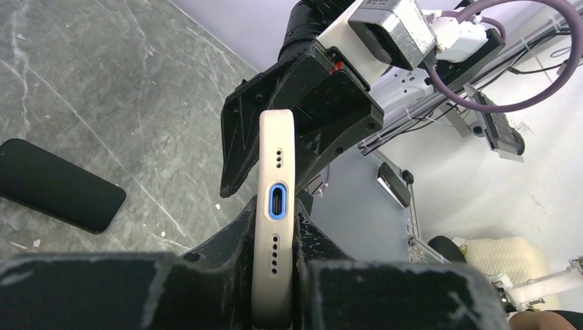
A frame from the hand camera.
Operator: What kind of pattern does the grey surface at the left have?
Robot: It has a marble-like pattern with thin, pale veins.
Operator: From where this photo was taken, how far away is the point at <134, 61>? In centimetres, please. Just the number.
Robot: 54.7
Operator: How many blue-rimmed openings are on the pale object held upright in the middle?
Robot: One
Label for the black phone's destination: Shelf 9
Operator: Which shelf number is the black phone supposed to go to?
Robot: The black phone should go to shelf 9.
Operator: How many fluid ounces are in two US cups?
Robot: 16 fluid ounces
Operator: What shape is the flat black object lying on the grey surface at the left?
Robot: Rectangle with rounded corners
Operator: Is the beige phone case located at <276, 206> located more distant from the camera compared to the point at <488, 229>?
Robot: no
Operator: need distance the beige phone case located at <276, 206> to the point at <488, 229>
In centimetres, please. Just the number.
Robot: 180.1
Operator: What's the as-the-crow-flies distance from the point at <181, 141> to the point at <134, 61>? In centimetres, please. Just the number.
Robot: 17.9
